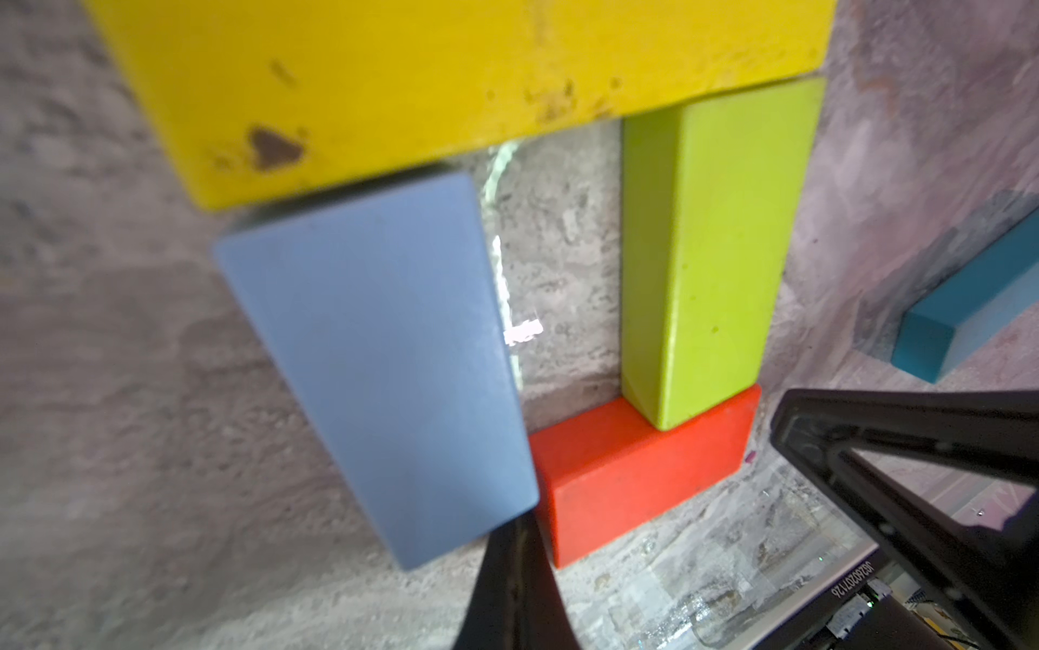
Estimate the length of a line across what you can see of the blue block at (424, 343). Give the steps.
True size ≈ 2.8 cm
Edges: (302, 407), (499, 305)
Size in pixels = √((499 − 302)² + (407 − 305)²) = 222 px
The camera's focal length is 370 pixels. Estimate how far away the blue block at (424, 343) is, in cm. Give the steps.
Distance = focal length × true size / size in pixels = 370 × 2.8 / 222 = 4.7 cm
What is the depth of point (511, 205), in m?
0.062
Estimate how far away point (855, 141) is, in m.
0.091
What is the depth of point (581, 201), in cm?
6.7
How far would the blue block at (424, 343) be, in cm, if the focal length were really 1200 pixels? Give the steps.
Distance = focal length × true size / size in pixels = 1200 × 2.8 / 222 = 15.1 cm
